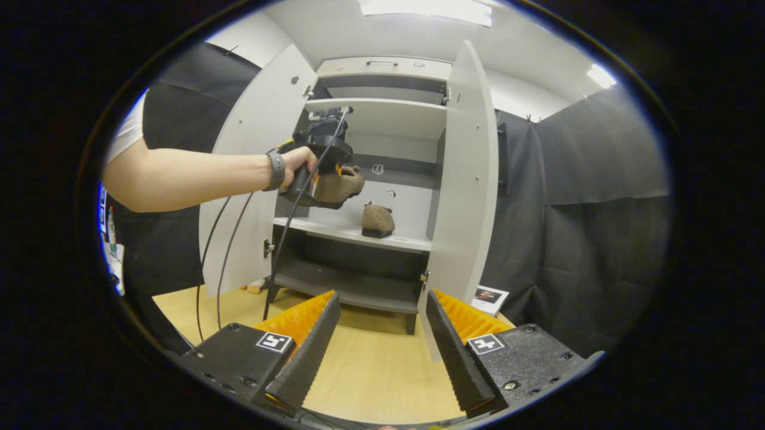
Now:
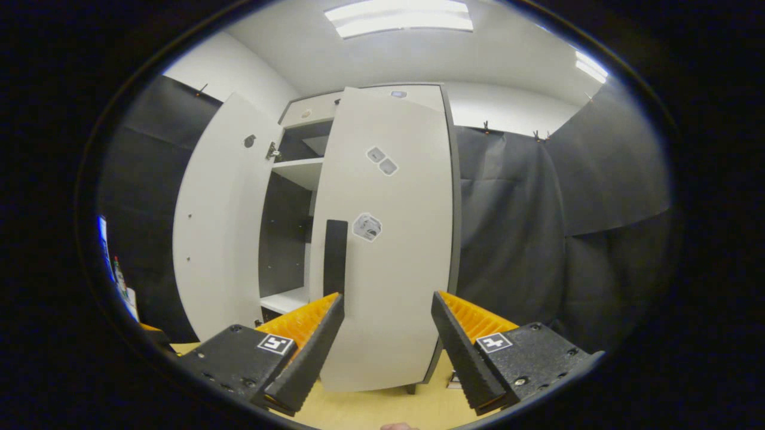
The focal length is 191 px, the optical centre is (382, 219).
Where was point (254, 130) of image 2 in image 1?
[299, 73]
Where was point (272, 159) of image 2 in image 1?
[307, 97]
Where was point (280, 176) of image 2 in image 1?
[308, 114]
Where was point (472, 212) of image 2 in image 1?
hidden
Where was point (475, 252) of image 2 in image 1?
hidden
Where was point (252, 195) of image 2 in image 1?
[288, 122]
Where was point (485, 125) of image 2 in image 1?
hidden
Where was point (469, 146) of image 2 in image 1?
hidden
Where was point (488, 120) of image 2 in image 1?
hidden
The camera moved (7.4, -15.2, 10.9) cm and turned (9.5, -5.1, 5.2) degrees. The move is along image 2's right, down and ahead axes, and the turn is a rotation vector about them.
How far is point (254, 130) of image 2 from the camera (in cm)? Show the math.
Same point in image 1: (299, 73)
Lens distortion: too large to triangulate
Depth by eye ≈ 36.3 cm
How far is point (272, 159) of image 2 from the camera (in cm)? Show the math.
Same point in image 1: (307, 97)
Lens distortion: too large to triangulate
Depth by eye ≈ 46.2 cm
